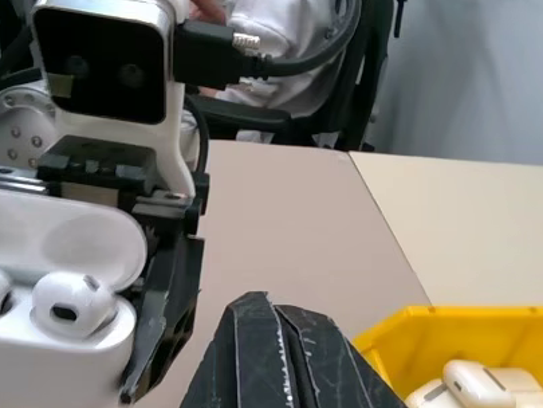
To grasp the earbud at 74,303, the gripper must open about 2 centimeters.
